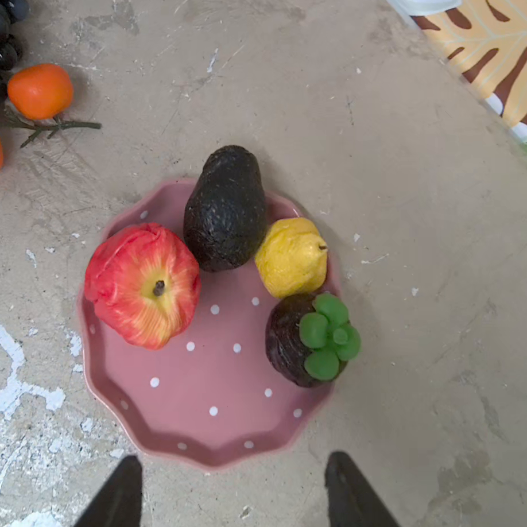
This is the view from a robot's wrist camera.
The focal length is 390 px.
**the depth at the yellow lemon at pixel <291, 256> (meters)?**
About 0.26 m.

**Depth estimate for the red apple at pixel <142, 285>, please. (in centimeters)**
About 21 cm.

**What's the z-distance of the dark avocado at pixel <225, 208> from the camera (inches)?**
About 10 in.

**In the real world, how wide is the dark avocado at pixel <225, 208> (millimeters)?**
About 58 mm.

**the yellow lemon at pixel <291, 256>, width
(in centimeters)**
About 5 cm.

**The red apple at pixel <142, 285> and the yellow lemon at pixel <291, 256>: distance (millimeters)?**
About 103 mm.

